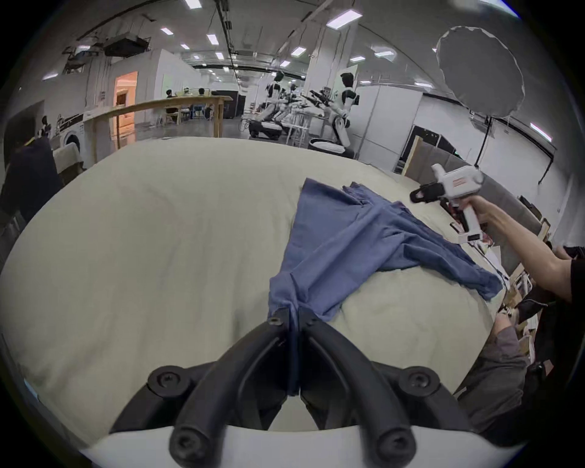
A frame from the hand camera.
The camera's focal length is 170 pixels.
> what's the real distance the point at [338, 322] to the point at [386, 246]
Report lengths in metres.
0.175
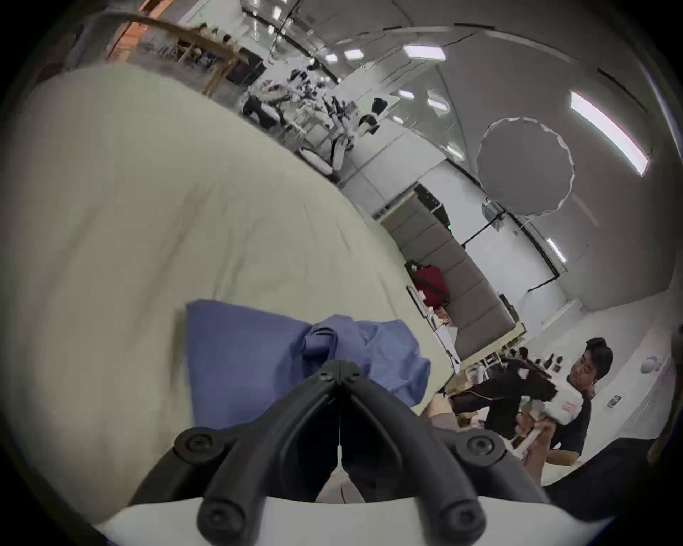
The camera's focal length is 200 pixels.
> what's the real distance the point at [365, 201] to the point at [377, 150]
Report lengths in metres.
0.997
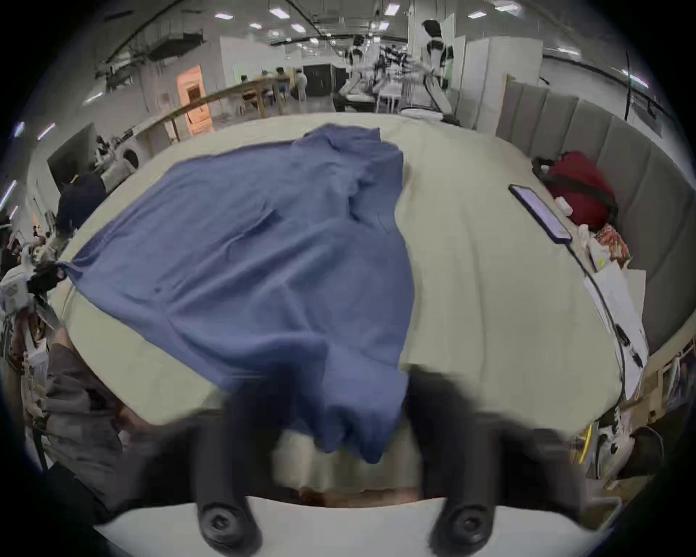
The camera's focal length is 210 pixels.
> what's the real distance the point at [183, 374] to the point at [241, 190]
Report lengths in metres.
0.258
